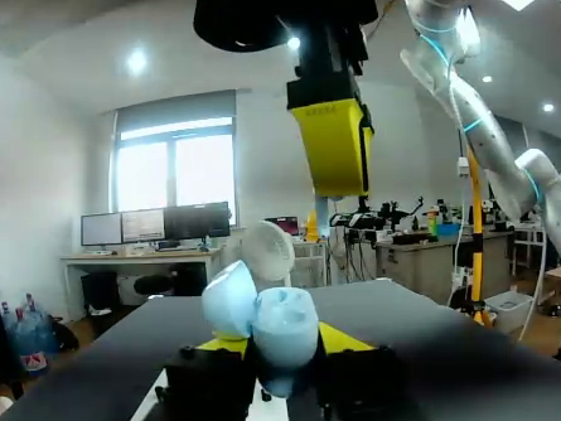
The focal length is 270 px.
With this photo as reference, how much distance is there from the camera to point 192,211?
8.014 ft

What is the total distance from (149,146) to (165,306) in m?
2.827

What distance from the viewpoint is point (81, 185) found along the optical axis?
2.438 metres

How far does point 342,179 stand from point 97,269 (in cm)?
321.8

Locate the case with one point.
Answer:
[266, 320]

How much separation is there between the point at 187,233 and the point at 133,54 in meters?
1.818

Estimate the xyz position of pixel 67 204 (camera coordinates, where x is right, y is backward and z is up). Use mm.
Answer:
(-2299, -2186, 99)

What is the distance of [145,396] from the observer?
22.3cm

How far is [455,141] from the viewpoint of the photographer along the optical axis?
2803 millimetres

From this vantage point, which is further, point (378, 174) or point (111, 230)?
point (378, 174)

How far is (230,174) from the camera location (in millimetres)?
2916

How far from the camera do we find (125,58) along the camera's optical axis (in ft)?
6.120

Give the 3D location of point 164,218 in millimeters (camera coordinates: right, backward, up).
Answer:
(-1133, -2422, -70)

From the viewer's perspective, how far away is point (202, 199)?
2.887 metres

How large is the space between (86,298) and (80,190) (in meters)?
1.205

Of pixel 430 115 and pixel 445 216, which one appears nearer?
pixel 445 216

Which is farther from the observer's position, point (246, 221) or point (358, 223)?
point (246, 221)

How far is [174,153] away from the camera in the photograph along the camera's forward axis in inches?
113.90
